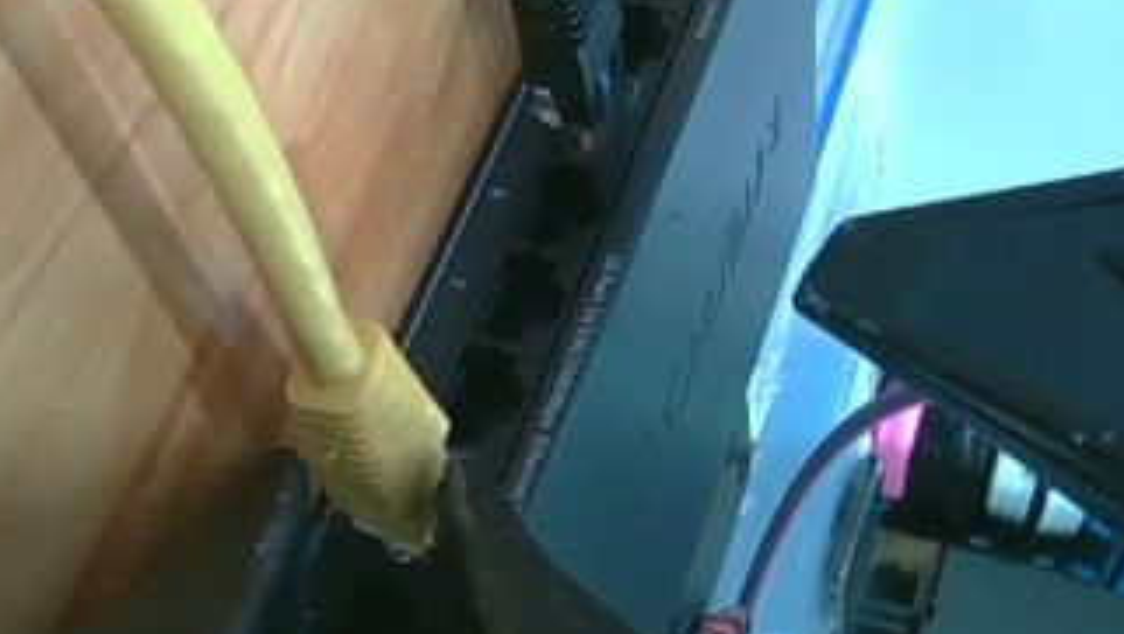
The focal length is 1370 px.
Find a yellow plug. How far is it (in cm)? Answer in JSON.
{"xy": [372, 429], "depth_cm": 13.5}
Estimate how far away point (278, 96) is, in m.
0.135
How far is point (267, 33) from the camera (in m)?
0.131
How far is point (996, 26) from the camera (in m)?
0.495
